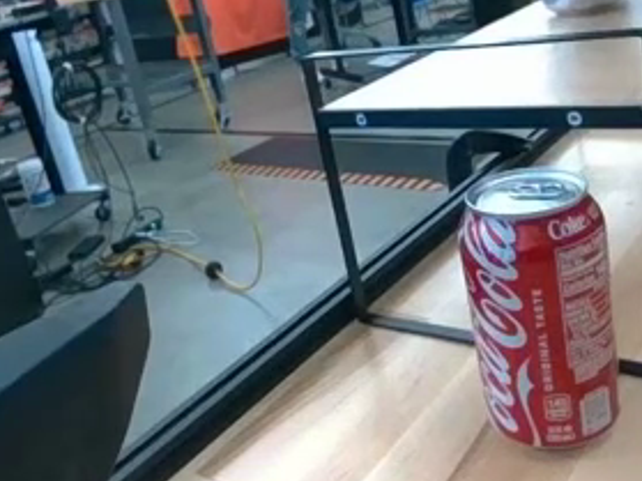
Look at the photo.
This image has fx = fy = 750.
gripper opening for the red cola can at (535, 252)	6.0 cm.
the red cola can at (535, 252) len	12.6 cm.
